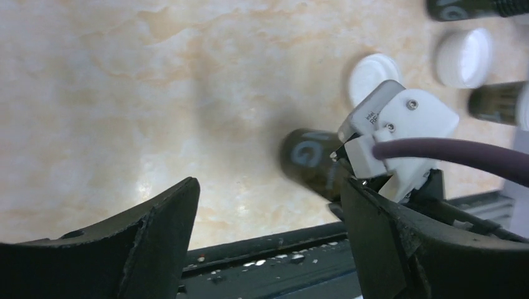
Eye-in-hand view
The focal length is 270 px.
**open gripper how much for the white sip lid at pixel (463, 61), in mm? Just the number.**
86

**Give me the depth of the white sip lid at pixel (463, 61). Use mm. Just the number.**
413

